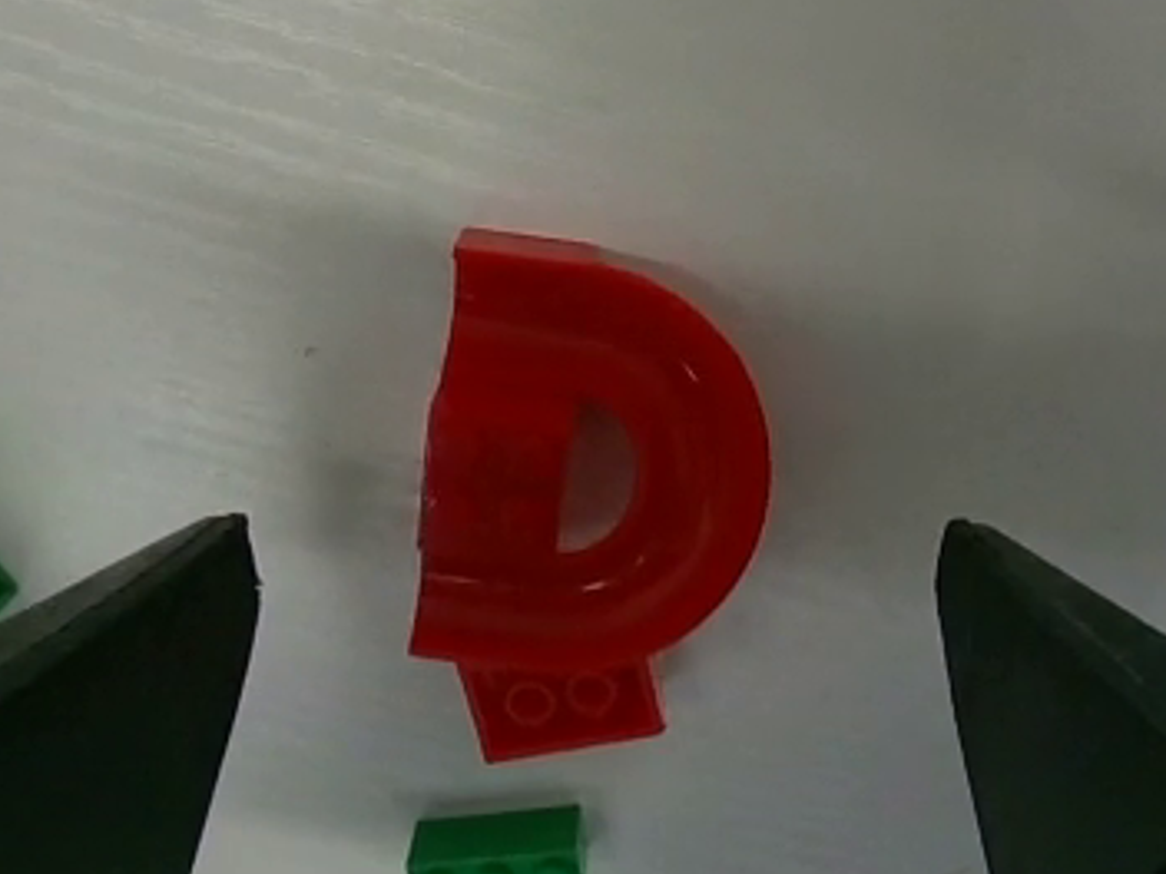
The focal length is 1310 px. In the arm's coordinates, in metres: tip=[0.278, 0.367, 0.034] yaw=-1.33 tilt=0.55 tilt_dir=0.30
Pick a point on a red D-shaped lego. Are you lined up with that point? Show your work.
Red D-shaped lego: pixel (551, 627)
Where the gripper would land: (592, 546)
Error right in the image ≈ -0.004 m
Error up in the image ≈ -0.009 m
Image right, in the arm's axes = (cos(yaw), sin(yaw)) = (cos(-1.33), sin(-1.33)) = (0.238, -0.971)
Image up, in the arm's axes = (-sin(yaw), cos(yaw)) = (0.971, 0.238)
Move = error right × image right + error up × image up = -0.004 × (0.238, -0.971) + (-0.009) × (0.971, 0.238) = (-0.010, 0.002) m
Goal = tip + move = (0.278, 0.367) + (-0.010, 0.002) = (0.268, 0.369) m
Length of the move = √((-0.010)² + 0.002²) = 0.010 m
Lined up (within 0.02 m)? 0.010 < 0.02, so yes
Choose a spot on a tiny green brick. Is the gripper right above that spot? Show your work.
Tiny green brick: pixel (498, 859)
Where the gripper would land: (592, 546)
Error right in the image ≈ -0.013 m
Error up in the image ≈ -0.050 m
Image right, in the arm's axes = (cos(yaw), sin(yaw)) = (cos(-1.33), sin(-1.33)) = (0.238, -0.971)
Image up, in the arm's axes = (-sin(yaw), cos(yaw)) = (0.971, 0.238)
Move = error right × image right + error up × image up = -0.013 × (0.238, -0.971) + (-0.050) × (0.971, 0.238) = (-0.052, 0.001) m
Goal = tip + move = (0.278, 0.367) + (-0.052, 0.001) = (0.226, 0.368) m
Length of the move = √((-0.052)² + 0.001²) = 0.052 m
Lined up (within 0.02 m)? 0.052 ≥ 0.02, so no
